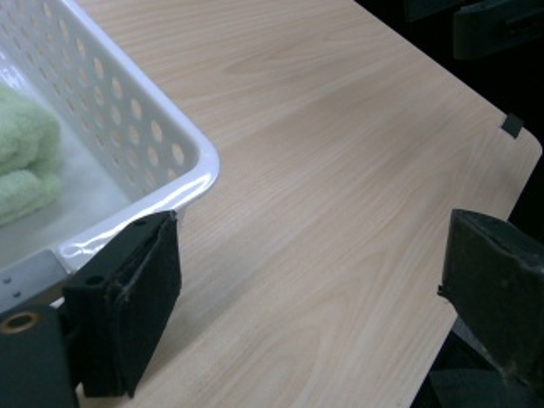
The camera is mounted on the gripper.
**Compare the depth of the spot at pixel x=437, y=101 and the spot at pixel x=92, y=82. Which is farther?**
the spot at pixel x=437, y=101

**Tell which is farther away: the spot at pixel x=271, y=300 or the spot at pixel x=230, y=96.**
the spot at pixel x=230, y=96

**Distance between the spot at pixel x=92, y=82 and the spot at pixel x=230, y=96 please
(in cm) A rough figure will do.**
roughly 13 centimetres

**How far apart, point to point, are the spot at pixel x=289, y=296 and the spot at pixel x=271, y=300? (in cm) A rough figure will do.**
roughly 1 centimetre

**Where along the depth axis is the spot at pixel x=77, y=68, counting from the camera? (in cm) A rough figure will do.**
roughly 19 centimetres

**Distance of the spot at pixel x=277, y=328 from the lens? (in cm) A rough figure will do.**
roughly 20 centimetres

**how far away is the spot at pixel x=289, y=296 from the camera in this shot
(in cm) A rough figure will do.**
roughly 21 centimetres

